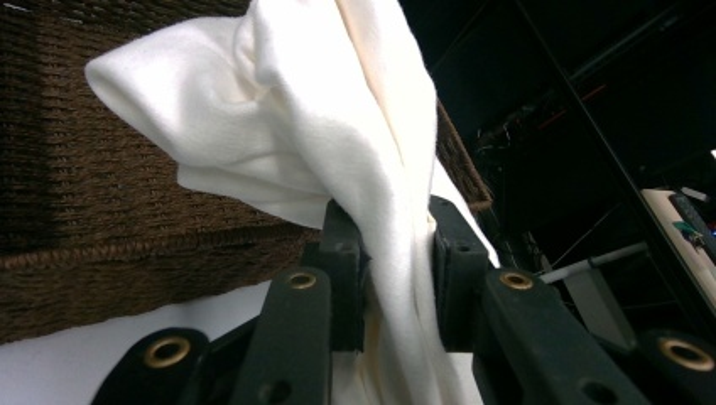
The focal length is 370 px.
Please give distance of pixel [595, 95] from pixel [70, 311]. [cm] 183.1 centimeters.
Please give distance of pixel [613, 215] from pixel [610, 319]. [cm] 40.1 centimeters.
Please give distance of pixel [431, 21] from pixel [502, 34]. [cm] 25.4 centimeters.
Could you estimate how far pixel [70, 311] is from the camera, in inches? 7.8 inches.
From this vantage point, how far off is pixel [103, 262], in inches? 6.2 inches.
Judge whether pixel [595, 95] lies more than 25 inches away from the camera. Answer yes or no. Yes.
